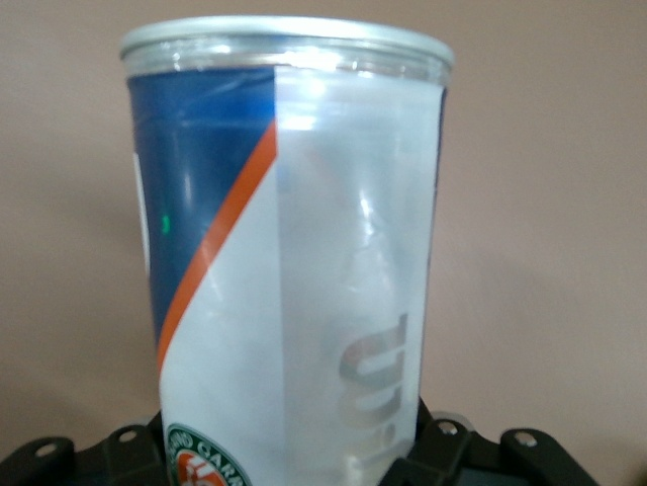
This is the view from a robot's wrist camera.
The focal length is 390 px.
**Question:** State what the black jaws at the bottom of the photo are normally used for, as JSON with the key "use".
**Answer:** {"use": "gripping and holding objects"}

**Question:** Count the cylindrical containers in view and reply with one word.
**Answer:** One

**Question:** between the spot at (419, 72) and the spot at (515, 107) which is further from camera
**Answer:** spot at (515, 107)

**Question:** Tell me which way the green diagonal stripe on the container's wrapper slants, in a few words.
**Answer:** The stripe is orange, rising to the right.

